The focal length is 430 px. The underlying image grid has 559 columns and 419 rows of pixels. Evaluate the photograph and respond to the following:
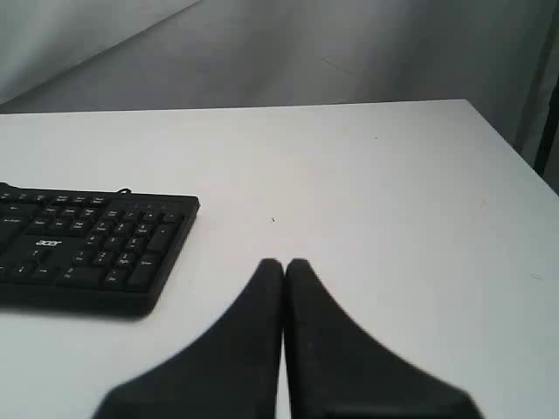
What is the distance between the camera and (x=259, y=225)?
0.426 metres

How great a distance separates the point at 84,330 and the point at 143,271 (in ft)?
0.191

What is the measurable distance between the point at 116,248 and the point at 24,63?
2.176ft

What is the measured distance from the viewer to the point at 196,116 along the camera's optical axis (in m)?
0.649

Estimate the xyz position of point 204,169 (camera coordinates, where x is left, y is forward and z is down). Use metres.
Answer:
(0.089, 0.517, -0.027)

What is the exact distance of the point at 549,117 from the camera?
87.0 cm

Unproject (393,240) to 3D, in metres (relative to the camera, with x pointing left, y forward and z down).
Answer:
(-0.108, 0.404, 0.045)

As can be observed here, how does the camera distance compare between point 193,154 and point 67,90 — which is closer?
point 193,154

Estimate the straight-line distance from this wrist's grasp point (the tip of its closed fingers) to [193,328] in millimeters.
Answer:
224

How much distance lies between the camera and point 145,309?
0.326 m

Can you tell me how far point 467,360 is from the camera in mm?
299

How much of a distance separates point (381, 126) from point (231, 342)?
22.57 inches

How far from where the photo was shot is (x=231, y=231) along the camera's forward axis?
1.373ft

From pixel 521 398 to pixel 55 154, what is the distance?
0.552m

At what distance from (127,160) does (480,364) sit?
0.437 meters

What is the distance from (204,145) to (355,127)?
0.214m

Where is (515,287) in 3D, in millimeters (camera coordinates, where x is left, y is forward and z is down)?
(-193, 353, 77)

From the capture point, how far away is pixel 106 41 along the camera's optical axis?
0.840m

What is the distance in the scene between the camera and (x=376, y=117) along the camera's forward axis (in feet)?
2.092

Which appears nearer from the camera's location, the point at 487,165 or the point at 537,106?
the point at 487,165

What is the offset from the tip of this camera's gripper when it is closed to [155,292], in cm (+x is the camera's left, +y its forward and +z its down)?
(9.6, 21.4, 4.4)

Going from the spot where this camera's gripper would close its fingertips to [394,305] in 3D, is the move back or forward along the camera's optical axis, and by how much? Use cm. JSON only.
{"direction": "forward", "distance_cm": 21.9}

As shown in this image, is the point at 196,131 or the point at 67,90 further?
the point at 67,90

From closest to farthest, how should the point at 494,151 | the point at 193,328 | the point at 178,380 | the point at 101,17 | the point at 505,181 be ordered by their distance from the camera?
the point at 178,380, the point at 193,328, the point at 505,181, the point at 494,151, the point at 101,17

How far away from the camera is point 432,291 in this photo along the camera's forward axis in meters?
0.351

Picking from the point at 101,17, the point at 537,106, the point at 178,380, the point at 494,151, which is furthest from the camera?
the point at 537,106

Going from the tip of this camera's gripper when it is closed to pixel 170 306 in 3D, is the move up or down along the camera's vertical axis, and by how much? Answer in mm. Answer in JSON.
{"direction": "down", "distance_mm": 57}
